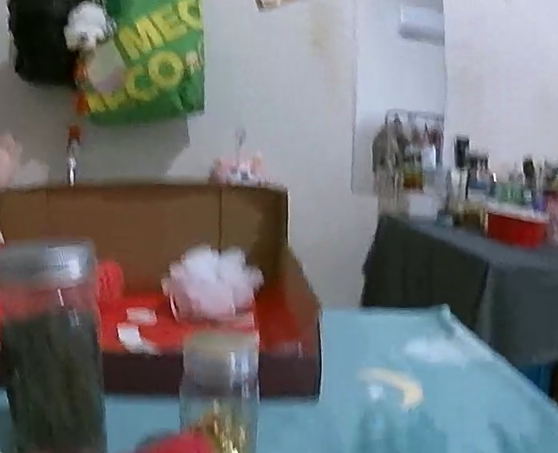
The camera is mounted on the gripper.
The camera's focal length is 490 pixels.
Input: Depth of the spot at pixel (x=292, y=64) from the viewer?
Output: It's 139.6 cm away.
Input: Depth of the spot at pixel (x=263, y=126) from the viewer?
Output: It's 141.3 cm away.
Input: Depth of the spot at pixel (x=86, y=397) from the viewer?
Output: It's 23.5 cm away.
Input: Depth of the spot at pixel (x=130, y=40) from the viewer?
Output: It's 114.9 cm away.
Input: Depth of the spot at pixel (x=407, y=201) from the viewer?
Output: It's 141.3 cm away.
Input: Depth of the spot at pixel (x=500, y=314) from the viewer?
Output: It's 82.5 cm away.
